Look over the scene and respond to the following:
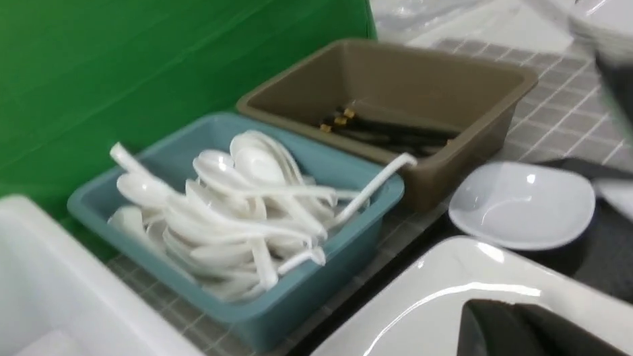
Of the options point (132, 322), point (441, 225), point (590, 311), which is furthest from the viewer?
point (441, 225)

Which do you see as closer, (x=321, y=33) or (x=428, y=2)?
(x=321, y=33)

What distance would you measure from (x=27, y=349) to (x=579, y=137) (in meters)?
0.650

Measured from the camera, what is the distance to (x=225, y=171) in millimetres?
635

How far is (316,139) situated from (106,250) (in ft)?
0.898

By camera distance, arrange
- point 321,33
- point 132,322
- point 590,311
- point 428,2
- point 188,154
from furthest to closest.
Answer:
1. point 428,2
2. point 321,33
3. point 188,154
4. point 590,311
5. point 132,322

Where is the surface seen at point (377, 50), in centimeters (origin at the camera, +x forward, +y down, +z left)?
(83.9, -17.5, -8.3)

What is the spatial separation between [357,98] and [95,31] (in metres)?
0.400

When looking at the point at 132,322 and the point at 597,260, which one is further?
the point at 597,260

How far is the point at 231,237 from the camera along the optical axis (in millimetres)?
578

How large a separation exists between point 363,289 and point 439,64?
0.336m

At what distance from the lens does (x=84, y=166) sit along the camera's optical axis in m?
0.668

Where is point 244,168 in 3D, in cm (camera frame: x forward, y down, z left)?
(63.9, -1.0, 7.7)

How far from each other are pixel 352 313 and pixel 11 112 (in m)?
0.388

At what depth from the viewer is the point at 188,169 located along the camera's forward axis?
0.740 meters

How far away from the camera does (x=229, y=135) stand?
744 mm

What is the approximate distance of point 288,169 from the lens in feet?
2.101

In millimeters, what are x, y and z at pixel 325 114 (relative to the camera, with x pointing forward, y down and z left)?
(881, -93, -13)

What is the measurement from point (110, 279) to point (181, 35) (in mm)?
355

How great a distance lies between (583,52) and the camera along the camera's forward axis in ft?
2.958

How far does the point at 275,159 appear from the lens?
2.095ft

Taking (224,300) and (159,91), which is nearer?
(224,300)

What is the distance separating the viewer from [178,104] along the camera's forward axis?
73.4 centimetres
